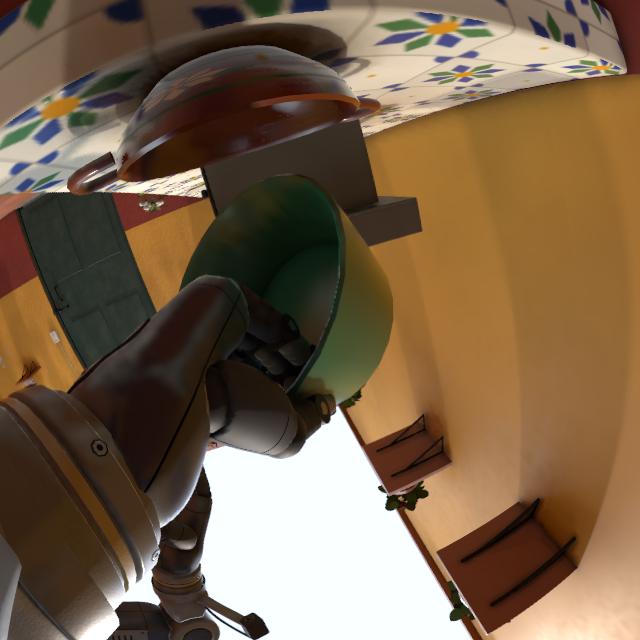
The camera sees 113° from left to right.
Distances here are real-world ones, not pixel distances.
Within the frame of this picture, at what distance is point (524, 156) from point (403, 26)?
369mm

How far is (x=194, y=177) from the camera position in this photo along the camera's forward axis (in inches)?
26.47

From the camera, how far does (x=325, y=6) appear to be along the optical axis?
0.105 m

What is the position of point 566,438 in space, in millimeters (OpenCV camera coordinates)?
(463, 222, 459)

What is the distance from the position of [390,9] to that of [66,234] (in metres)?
3.189

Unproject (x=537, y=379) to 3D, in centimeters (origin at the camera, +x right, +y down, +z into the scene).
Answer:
(41.5, 11.4, 51.8)

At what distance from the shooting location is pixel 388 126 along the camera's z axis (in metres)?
0.664

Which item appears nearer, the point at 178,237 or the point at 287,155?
the point at 287,155

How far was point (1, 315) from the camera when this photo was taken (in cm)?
219.8

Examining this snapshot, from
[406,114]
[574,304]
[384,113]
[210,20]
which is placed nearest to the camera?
[210,20]

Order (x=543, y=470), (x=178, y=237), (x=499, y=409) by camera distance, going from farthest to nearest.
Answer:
1. (x=178, y=237)
2. (x=499, y=409)
3. (x=543, y=470)

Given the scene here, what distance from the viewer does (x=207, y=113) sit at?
109mm

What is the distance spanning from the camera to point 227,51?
4.69 inches

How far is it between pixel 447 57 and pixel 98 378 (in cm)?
30.6

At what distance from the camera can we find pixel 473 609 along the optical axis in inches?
17.59

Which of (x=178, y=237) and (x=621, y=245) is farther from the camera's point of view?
(x=178, y=237)

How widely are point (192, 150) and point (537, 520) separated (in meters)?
0.974

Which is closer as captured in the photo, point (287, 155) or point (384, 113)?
point (287, 155)

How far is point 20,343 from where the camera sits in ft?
7.742

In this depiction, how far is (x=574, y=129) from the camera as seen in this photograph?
274 mm

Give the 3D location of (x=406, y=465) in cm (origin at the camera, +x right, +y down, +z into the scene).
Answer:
(31.7, 53.2, 108.0)

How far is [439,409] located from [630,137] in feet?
3.176

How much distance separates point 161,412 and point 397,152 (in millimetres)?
824
